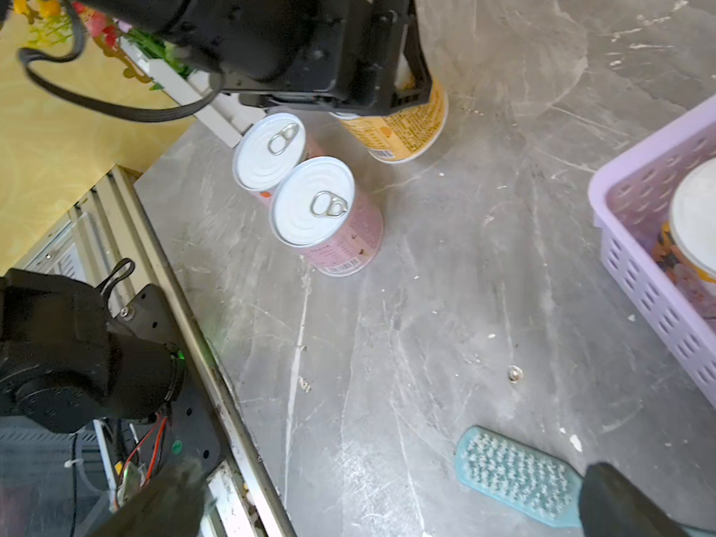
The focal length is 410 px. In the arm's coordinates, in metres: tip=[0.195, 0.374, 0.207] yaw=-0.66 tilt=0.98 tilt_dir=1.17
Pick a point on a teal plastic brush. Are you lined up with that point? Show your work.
Teal plastic brush: at (512, 475)
Going straight down, the gripper lands at: (489, 478)
Error right in the picture ≈ 0.015 m
Error up in the picture ≈ 0.002 m
Picture right, in the arm's axes = (cos(yaw), sin(yaw)) = (cos(-0.66), sin(-0.66)) = (0.790, -0.613)
Picture up, in the arm's axes = (-sin(yaw), cos(yaw)) = (0.613, 0.790)
Move = error right * picture right + error up * picture up = 0.015 * (0.790, -0.613) + 0.002 * (0.613, 0.790) = (0.013, -0.008) m
Goal = tip + move = (0.195, 0.374) + (0.013, -0.008) = (0.208, 0.366) m
Length of the move = sqrt(0.013^2 + (-0.008)^2) = 0.015 m
Lined up (within 0.02 m)? 0.015 < 0.02, so yes
